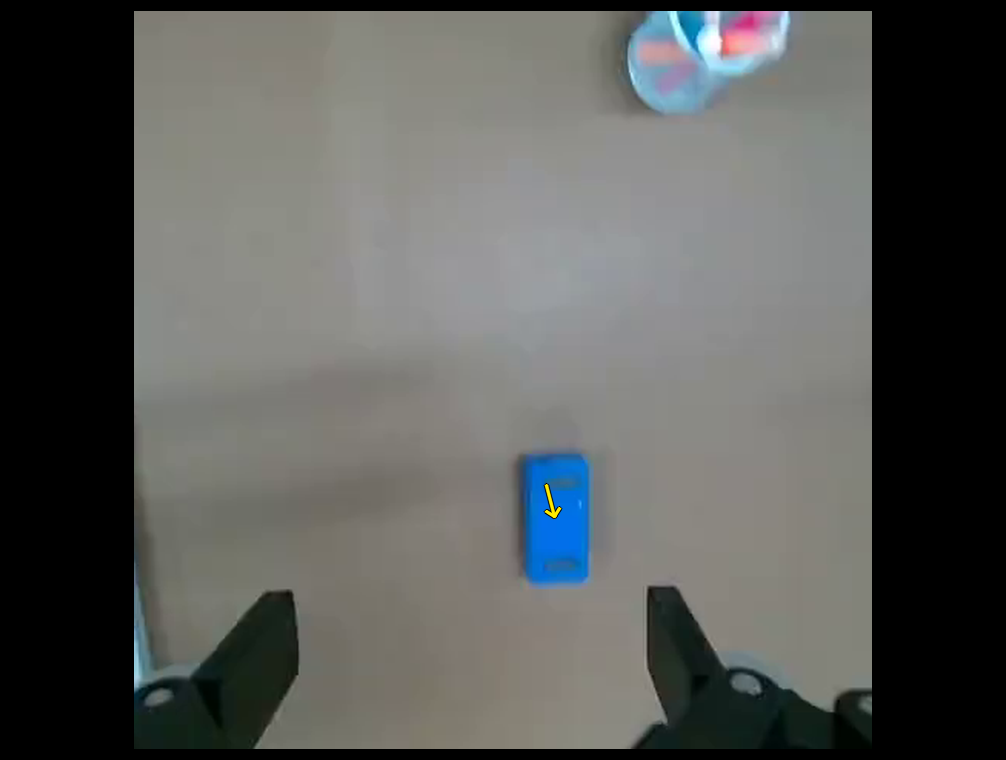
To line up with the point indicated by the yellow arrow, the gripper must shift right.
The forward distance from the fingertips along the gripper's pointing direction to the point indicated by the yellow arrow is 0.332 metres.
